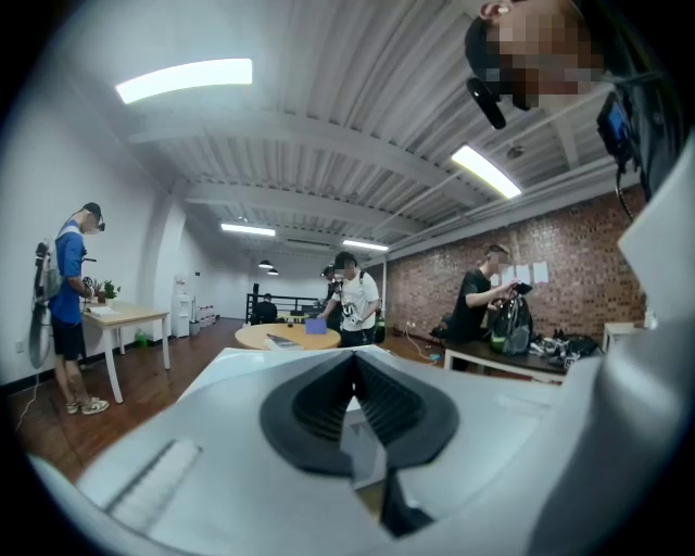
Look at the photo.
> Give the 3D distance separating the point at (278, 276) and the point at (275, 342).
4.10 m
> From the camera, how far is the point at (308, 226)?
4.17 m
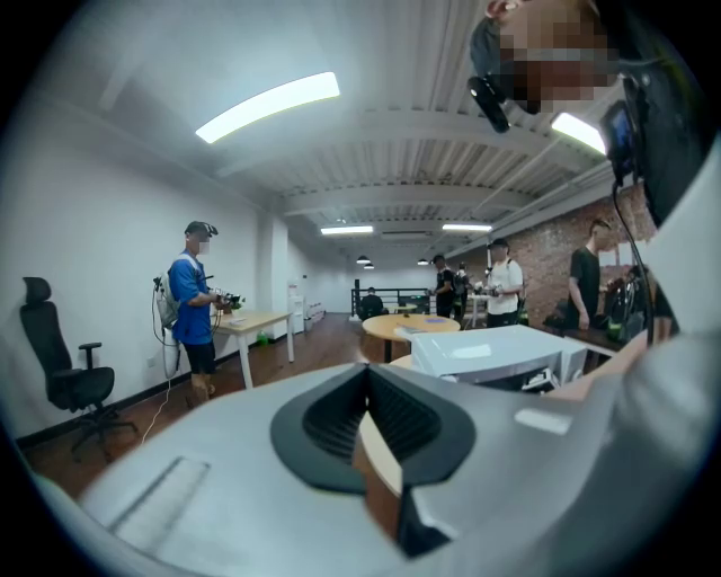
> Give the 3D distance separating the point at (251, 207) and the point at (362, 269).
3.37 m
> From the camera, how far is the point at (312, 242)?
4.86 m
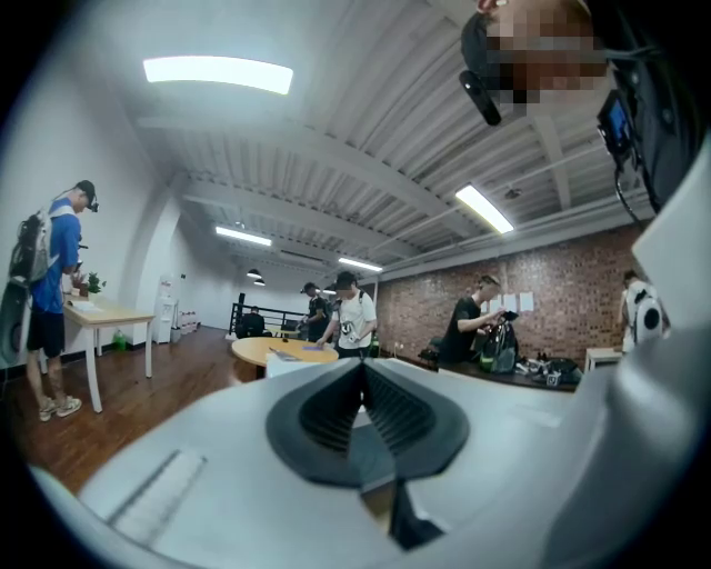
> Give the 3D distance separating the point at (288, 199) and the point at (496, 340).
3.28 m
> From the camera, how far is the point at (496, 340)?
1.00 m
